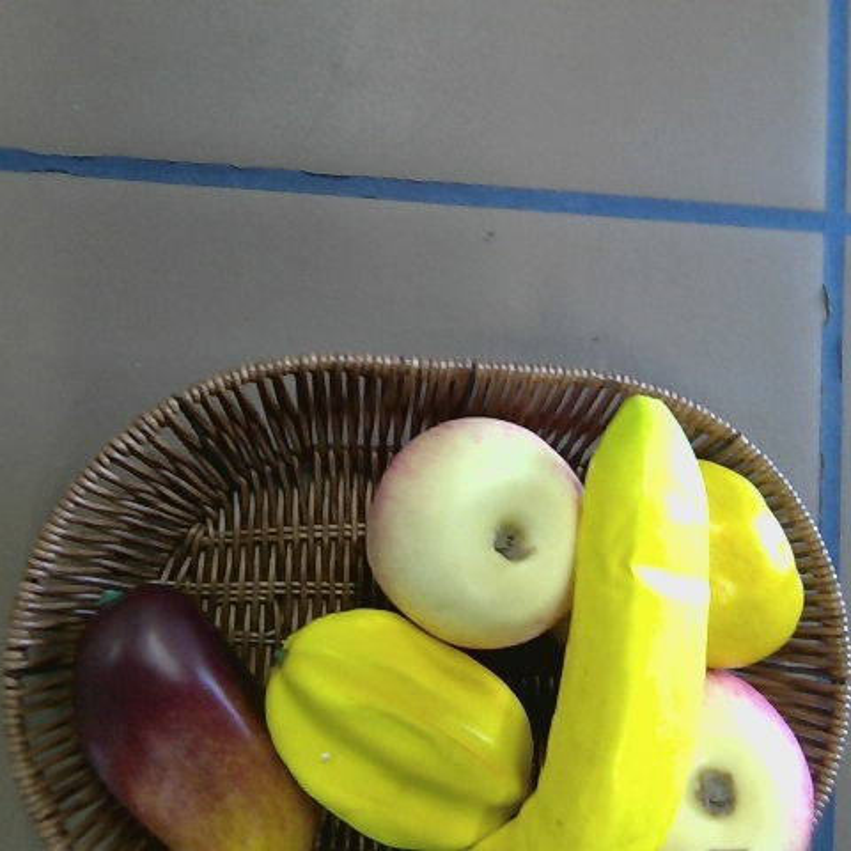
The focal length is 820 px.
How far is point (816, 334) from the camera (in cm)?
36.9
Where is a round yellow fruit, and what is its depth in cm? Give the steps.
Location: (756, 584)
Edge pixels: (750, 483), (756, 660)
Size in the image = sqrt((756 - 750)^2 + (660 - 483)^2) = 177 px
True size ≈ 6.2 cm
Depth = focal length * true size / size in the image = 820 * 6.2 / 177 = 28.7 cm
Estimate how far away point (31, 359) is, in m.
0.34
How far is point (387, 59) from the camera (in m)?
0.36
